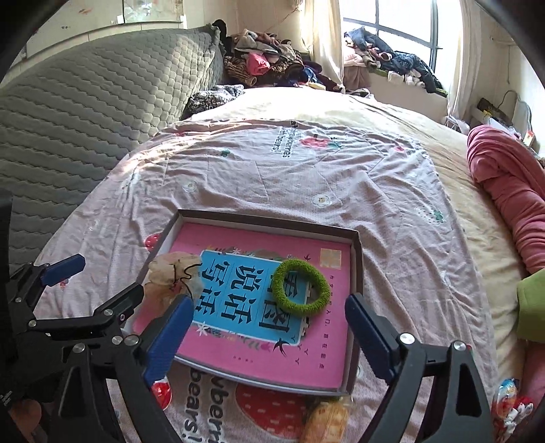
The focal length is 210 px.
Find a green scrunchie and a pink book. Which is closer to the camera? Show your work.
Green scrunchie: at (288, 265), depth ≈ 27.6 cm
Pink book: at (239, 334), depth ≈ 24.2 cm
Depths: 24.2 < 27.6
Answer: pink book
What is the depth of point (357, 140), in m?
0.552
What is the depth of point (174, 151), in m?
0.542
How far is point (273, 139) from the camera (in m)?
0.550
